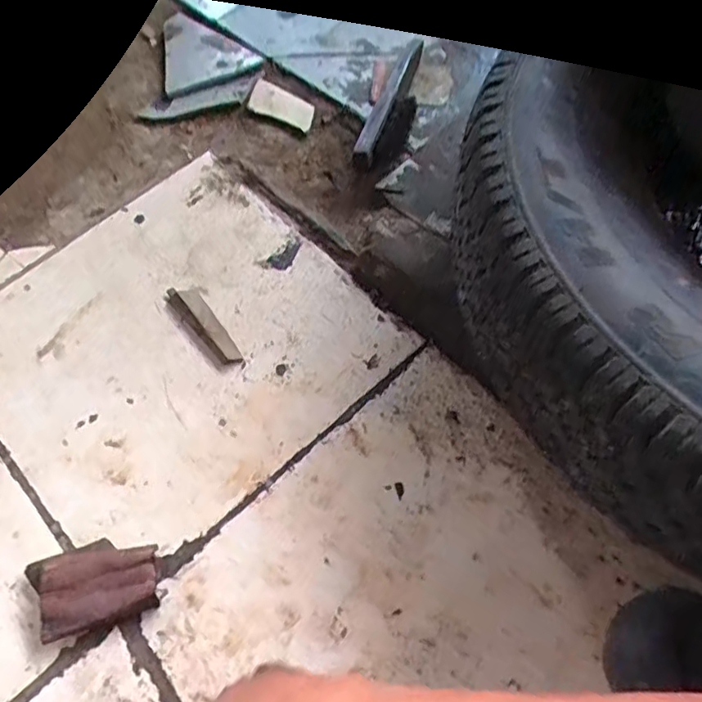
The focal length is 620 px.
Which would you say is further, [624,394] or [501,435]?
[501,435]

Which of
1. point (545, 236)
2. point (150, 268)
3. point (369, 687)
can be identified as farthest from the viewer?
point (150, 268)

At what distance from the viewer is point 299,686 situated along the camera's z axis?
0.351 m

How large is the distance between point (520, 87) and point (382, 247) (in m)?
0.220

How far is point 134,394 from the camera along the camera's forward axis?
2.151 feet

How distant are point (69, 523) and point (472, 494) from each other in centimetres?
38.5

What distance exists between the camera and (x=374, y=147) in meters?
0.742

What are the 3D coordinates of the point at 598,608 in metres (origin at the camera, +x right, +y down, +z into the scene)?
(0.213, 0.222, 0.538)

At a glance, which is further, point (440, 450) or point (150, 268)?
point (150, 268)

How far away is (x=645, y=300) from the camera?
0.430 m

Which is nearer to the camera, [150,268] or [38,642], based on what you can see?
[38,642]

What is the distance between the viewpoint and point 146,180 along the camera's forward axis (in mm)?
798

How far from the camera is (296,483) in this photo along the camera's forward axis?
23.77 inches

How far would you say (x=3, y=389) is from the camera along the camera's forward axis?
67.2 cm

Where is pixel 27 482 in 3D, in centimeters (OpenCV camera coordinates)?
(-32.2, 13.1, 62.0)

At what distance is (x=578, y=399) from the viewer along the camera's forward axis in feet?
1.444

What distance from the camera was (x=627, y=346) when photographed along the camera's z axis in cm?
41.8

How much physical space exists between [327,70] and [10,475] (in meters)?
0.645

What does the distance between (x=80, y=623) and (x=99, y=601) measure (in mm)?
23

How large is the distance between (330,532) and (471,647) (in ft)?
0.507

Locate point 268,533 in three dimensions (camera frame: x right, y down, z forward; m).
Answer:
(-0.076, 0.170, 0.580)

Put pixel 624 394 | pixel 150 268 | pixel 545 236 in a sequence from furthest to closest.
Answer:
pixel 150 268 → pixel 545 236 → pixel 624 394

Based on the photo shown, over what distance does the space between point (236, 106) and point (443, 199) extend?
0.350 meters
